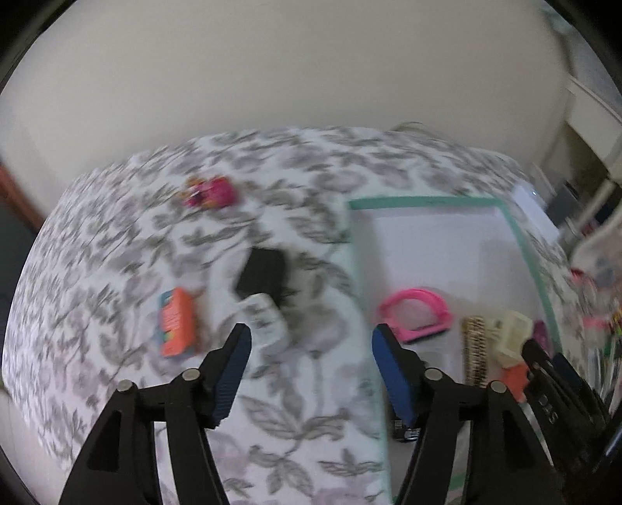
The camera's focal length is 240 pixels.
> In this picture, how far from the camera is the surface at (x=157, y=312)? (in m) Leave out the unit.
0.231
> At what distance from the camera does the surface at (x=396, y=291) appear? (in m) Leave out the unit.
0.226
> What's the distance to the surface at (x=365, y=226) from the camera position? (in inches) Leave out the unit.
10.4
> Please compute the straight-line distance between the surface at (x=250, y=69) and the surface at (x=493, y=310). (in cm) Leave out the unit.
52.2
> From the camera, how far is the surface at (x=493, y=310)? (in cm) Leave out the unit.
20.5
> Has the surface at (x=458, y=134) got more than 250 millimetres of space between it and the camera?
yes
